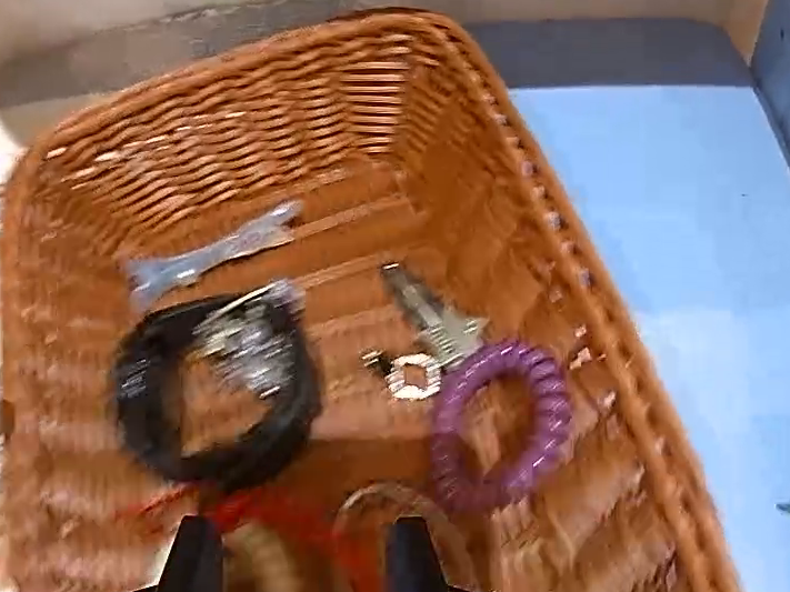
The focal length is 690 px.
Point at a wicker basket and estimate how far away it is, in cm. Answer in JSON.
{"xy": [381, 121], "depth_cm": 27.6}
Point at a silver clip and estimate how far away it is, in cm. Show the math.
Pixel: (153, 277)
Edge pixels: (133, 287), (300, 207)
Apparent size = sqrt((300 - 133)^2 + (287 - 207)^2) = 185 px
Real size: about 7.3 cm
Distance = focal length * real size / apparent size = 690 * 7.3 / 185 = 27.2 cm
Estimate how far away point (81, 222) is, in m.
0.271
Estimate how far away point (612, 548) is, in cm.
17.5
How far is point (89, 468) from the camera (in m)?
0.218
